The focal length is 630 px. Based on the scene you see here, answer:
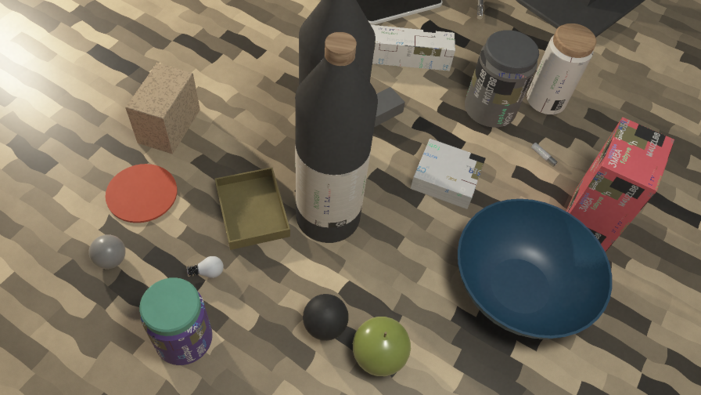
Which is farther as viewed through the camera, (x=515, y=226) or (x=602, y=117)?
(x=602, y=117)

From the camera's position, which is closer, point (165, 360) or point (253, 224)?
point (165, 360)

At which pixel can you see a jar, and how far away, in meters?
(561,68), 0.908 meters

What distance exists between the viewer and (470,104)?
959mm

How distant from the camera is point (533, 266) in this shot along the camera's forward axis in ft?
2.744

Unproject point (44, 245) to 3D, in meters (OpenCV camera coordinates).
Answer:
(-0.391, 0.062, 0.809)

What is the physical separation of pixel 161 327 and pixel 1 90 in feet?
1.736

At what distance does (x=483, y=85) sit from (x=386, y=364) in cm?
43.1

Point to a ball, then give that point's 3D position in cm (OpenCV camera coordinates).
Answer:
(107, 251), at (-29.5, 6.6, 76.6)

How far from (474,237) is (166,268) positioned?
0.397 meters

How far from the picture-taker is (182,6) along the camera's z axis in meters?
1.074

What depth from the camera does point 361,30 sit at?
695 millimetres

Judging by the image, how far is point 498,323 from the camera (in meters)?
0.727

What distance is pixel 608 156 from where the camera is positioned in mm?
747

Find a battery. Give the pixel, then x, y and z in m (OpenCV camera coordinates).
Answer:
(544, 154), at (0.287, -0.063, 0.936)

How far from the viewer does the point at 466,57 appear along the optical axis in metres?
1.052

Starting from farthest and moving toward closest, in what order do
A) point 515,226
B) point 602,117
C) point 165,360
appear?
point 602,117
point 515,226
point 165,360

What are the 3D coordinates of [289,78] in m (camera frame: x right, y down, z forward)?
(-0.096, -0.187, 0.998)

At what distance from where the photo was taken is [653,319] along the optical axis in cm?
81.0

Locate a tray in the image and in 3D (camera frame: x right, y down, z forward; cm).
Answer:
(252, 208), at (-13.3, 1.4, 85.8)

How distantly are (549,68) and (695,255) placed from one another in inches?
12.95
